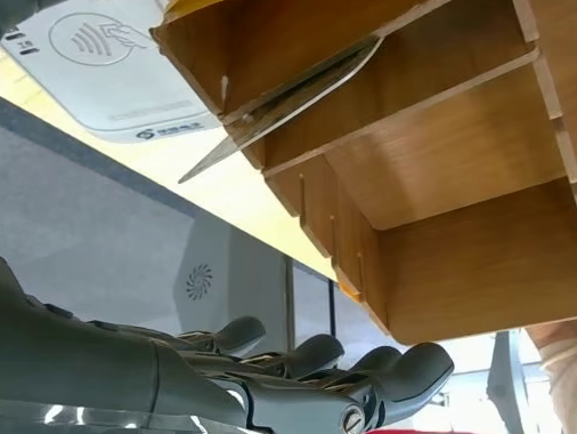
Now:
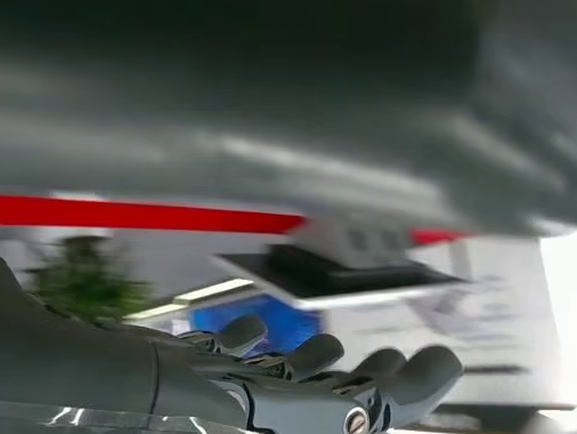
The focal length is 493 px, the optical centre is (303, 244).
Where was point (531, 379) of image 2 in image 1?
out of view
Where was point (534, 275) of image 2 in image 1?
out of view
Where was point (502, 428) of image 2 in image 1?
out of view
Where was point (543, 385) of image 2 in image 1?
out of view
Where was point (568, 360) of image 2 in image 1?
out of view
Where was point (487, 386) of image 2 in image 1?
out of view
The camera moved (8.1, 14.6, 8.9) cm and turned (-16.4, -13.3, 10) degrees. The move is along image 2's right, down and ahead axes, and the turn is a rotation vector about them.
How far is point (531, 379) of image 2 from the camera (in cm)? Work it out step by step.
In image 1: out of view, so can't triangulate
Depth by eye: about 509.1 cm
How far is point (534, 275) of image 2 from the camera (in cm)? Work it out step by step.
In image 1: out of view, so can't triangulate
Depth by eye: about 520.0 cm
